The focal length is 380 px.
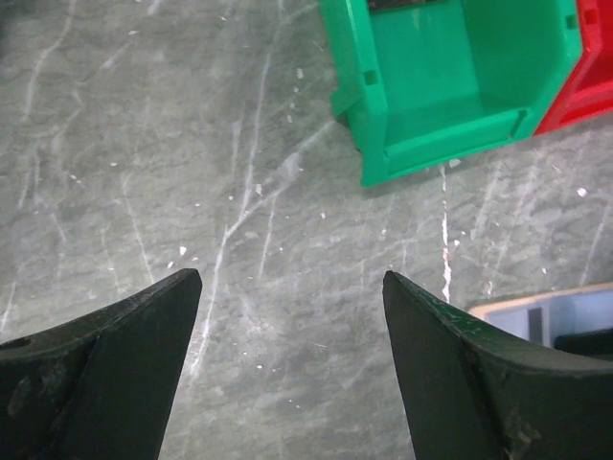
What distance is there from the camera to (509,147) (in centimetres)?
28.1

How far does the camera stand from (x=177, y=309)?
12.1cm

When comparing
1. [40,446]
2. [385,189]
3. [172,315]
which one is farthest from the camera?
[385,189]

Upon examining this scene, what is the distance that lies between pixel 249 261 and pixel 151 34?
16.0 cm

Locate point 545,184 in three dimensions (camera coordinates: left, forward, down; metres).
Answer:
(-0.187, 0.289, -0.037)

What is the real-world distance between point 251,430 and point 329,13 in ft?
0.973

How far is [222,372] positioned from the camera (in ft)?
0.899

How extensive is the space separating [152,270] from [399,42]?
23.2 centimetres

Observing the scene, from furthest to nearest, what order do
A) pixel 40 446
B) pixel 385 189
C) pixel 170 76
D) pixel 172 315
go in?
pixel 385 189
pixel 170 76
pixel 172 315
pixel 40 446

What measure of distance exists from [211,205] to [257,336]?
100mm

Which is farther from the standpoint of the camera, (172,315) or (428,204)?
(428,204)

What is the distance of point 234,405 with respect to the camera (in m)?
0.279

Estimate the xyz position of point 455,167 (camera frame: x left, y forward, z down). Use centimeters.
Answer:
(-11.1, 27.8, -4.8)

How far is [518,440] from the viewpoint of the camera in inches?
2.47

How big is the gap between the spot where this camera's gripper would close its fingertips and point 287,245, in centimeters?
12.0

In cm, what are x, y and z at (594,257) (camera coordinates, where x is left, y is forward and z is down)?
(-23.7, 30.4, 2.0)

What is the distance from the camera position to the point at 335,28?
0.229 meters

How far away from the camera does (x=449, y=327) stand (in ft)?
0.291

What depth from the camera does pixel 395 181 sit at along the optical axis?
10.73 inches

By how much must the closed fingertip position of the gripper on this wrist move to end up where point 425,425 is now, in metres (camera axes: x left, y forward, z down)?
(-0.031, -0.050, 0.032)

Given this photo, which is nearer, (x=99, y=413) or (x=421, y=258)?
(x=99, y=413)

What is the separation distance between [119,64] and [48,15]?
0.157ft

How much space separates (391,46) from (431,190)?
105 mm

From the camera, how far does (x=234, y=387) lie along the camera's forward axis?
277 millimetres

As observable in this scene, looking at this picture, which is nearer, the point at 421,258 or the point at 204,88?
the point at 204,88

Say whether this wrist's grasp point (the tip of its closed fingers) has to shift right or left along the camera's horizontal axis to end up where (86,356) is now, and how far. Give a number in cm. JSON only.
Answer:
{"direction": "left", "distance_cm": 4.2}

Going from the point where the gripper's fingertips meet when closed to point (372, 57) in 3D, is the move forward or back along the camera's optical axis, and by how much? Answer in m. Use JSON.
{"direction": "forward", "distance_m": 0.032}
